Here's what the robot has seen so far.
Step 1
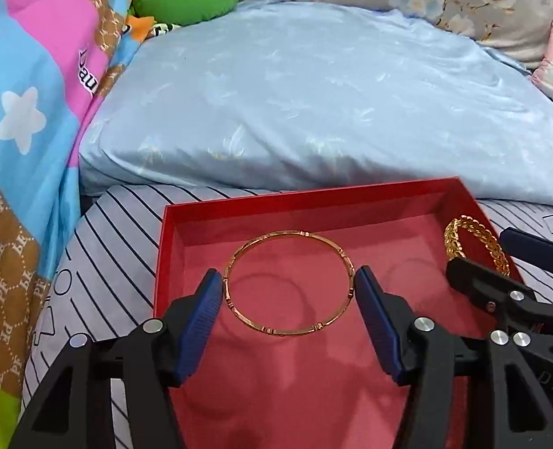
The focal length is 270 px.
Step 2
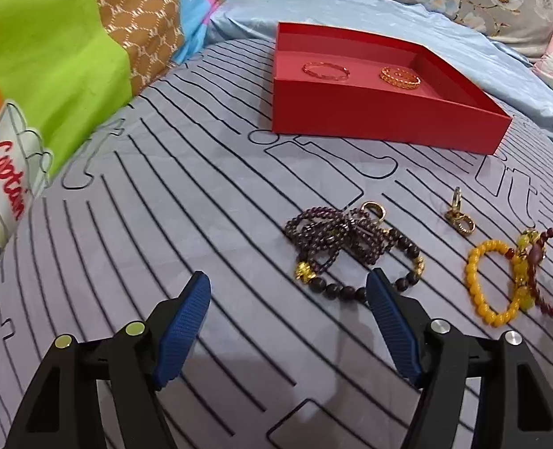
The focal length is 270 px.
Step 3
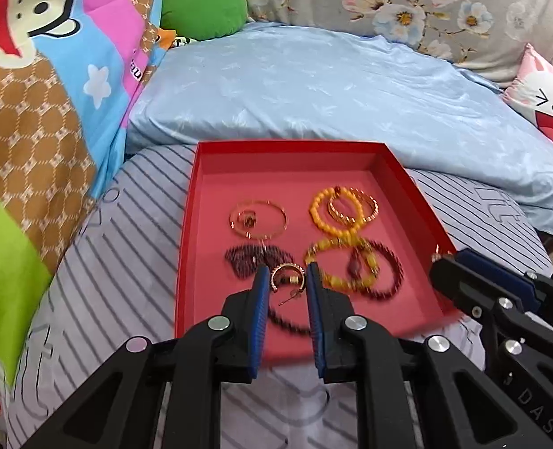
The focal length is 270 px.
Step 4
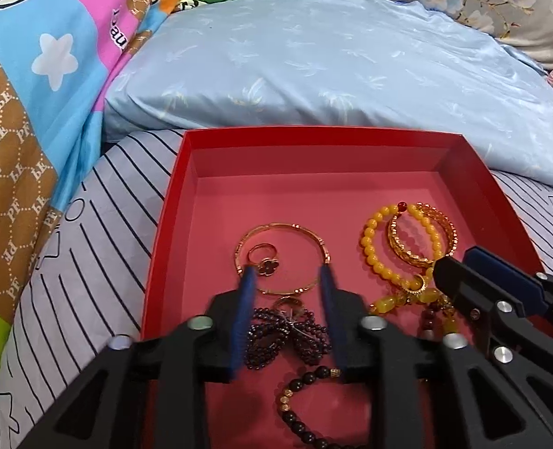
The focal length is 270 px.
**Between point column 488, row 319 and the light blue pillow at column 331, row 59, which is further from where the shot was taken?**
light blue pillow at column 331, row 59

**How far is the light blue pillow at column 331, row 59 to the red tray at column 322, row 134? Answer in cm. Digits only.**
18.1

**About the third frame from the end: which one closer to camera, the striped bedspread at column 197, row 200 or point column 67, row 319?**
point column 67, row 319

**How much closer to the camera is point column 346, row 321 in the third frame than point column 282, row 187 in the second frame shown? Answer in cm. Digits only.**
10.2

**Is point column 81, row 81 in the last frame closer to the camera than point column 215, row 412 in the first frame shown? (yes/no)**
no

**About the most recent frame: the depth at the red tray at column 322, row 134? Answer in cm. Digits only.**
19.5

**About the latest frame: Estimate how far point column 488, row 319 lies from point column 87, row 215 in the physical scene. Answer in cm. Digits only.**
27.8

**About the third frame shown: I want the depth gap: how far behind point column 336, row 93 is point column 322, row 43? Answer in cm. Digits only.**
29.5

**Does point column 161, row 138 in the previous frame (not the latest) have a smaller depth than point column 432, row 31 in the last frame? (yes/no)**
yes

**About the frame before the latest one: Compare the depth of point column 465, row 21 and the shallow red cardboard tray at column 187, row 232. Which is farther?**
point column 465, row 21

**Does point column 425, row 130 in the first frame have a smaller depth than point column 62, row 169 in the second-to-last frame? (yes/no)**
no

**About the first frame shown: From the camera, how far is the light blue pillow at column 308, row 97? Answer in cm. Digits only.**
29.1

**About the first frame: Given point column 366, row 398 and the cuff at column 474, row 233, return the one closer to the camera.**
point column 366, row 398

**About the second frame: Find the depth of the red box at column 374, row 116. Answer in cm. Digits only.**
19.7

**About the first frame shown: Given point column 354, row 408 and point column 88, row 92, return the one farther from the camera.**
point column 88, row 92

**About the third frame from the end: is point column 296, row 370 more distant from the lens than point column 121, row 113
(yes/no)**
no

